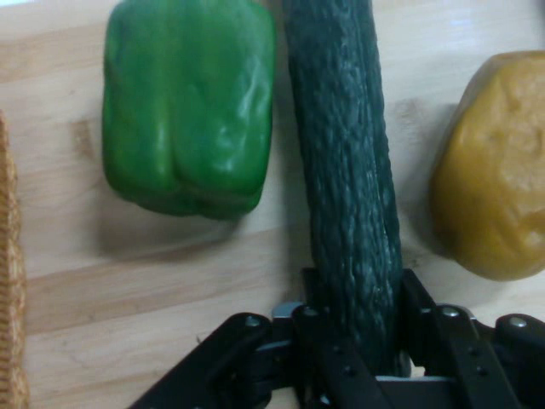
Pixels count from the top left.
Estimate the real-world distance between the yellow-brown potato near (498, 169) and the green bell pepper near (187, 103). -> 10.8 centimeters
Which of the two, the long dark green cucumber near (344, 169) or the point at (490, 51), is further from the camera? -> The point at (490, 51)
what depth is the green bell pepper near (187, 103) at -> 17.6 centimeters
